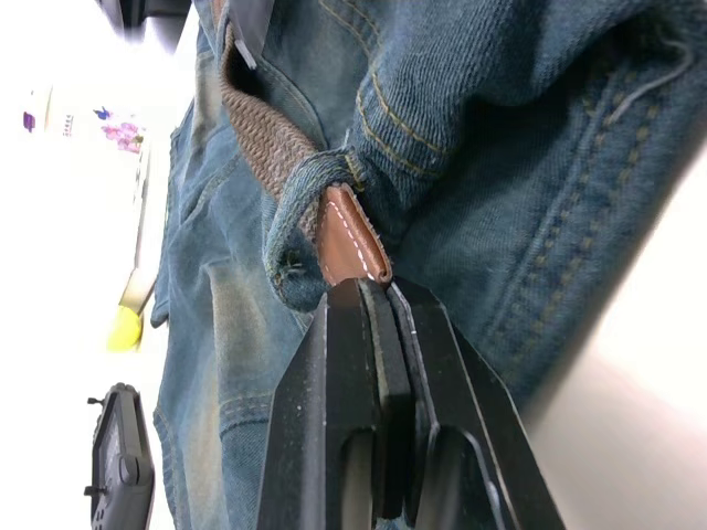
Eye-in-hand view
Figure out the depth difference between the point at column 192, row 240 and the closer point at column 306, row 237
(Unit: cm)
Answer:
18.7
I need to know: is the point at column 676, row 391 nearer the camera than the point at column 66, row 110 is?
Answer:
yes
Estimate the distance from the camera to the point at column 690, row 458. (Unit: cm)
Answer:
6.6
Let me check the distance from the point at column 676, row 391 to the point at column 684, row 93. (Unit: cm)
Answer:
4.9
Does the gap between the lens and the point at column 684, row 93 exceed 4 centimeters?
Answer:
yes
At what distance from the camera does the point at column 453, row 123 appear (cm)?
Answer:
9.1
